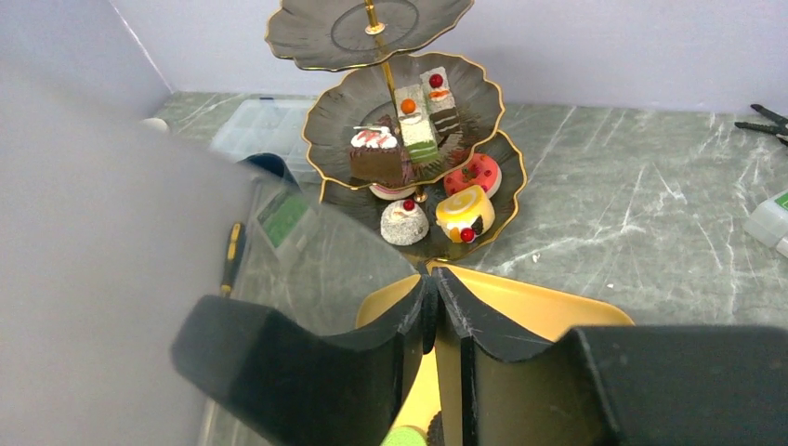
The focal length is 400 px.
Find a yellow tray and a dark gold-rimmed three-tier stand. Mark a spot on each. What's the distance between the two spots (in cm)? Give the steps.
Yellow tray: pixel (545, 310), depth ≈ 39.5 cm
Dark gold-rimmed three-tier stand: pixel (337, 34), depth ≈ 34.1 cm
Offset across the image ≈ 31.5 cm
Depth offset = 39.5 - 34.1 = 5.4 cm
Straight-line distance = sqrt(offset across the image^2 + depth offset^2) = sqrt(31.5^2 + 5.4^2) = 32.0 cm
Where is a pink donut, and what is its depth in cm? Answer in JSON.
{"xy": [479, 172], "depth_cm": 46.5}
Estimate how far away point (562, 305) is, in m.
0.39
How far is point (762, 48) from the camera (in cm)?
43.6
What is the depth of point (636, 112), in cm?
52.7
